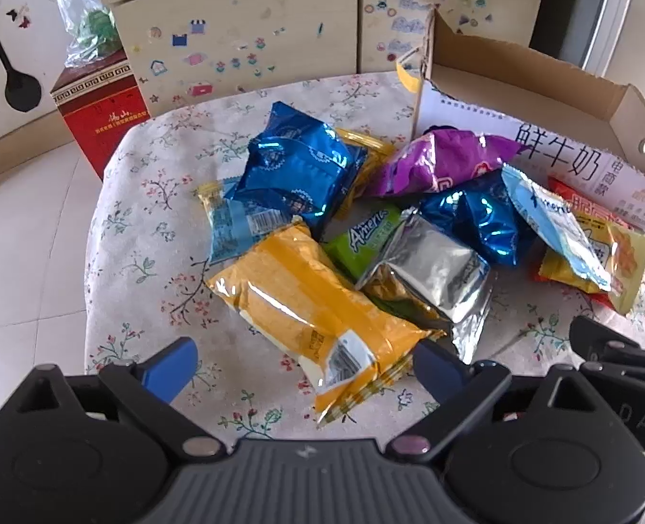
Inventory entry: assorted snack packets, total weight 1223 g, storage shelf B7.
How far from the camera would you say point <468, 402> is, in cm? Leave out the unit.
7.5
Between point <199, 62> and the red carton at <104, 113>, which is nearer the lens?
point <199, 62>
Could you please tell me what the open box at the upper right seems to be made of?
Brown and white cardboard
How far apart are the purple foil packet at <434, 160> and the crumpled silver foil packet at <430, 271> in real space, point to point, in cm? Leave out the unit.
7.1
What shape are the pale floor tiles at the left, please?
Rectangular
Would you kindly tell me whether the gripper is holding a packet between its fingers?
No, it isn't.
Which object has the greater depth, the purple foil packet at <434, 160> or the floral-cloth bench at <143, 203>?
floral-cloth bench
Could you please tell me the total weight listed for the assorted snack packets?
The listed total weight is 1223 g.
